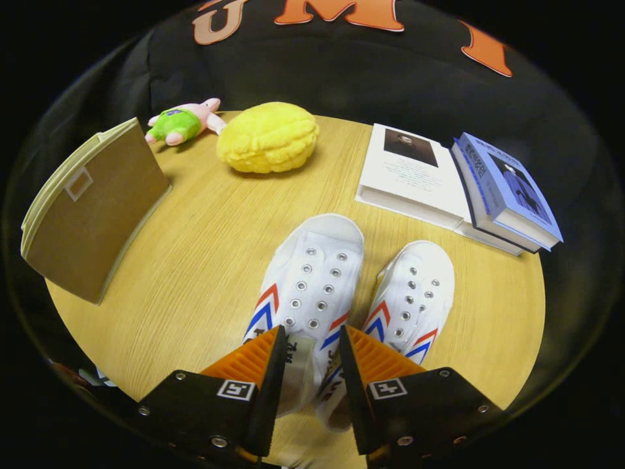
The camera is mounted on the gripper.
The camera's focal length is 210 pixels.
Estimate how far from the lens the spot at (232, 333) is. Round it. Answer: around 18 centimetres
How far into the scene is the round wooden table at (197, 260), counting from the camera? Round it. Answer: around 23 centimetres
Work out how far the white book at (409, 172) is from the camera's viewpoint. Round it. Answer: around 26 centimetres
Along the viewing direction, how far away is the yellow plush toy at (267, 138)? Round it. Answer: around 24 centimetres
